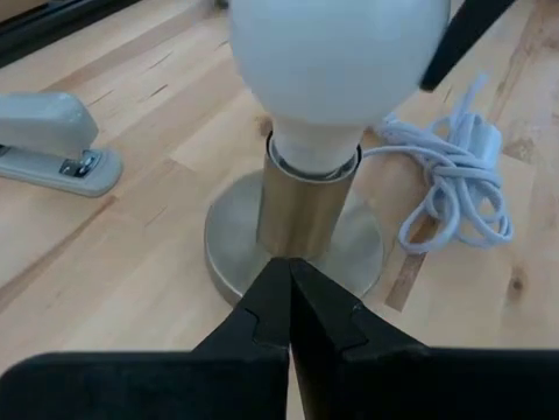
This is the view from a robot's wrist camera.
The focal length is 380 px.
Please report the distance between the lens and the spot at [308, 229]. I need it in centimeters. roughly 17cm
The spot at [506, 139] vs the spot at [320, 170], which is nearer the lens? the spot at [320, 170]
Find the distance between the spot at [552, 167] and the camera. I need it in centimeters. roughly 28cm
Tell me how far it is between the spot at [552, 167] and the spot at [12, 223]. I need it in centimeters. roughly 36cm
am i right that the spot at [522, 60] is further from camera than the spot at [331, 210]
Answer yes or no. yes
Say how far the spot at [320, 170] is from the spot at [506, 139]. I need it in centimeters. roughly 22cm
